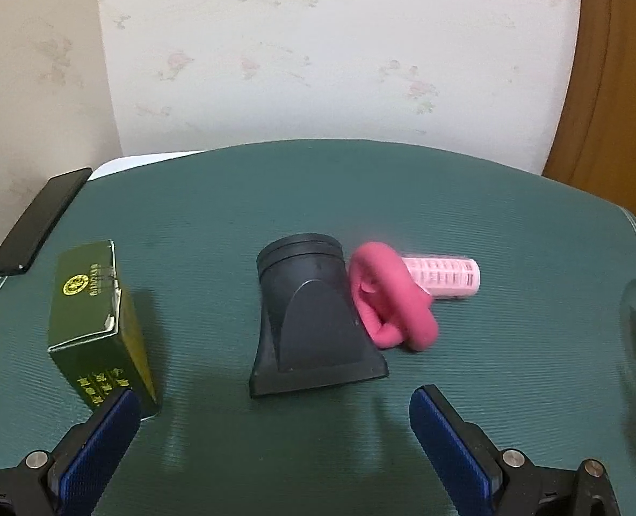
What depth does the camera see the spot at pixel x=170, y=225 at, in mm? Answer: Maybe 243 millimeters.
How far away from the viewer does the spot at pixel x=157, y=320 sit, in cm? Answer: About 18.3 centimeters.
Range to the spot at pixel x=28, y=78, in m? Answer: Close to 0.234 meters.
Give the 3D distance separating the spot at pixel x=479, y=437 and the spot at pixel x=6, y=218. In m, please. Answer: Close to 0.425 meters.
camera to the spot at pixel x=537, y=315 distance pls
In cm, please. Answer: I'd estimate 20.5 centimeters.
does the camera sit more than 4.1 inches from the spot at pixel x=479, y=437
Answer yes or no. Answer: no
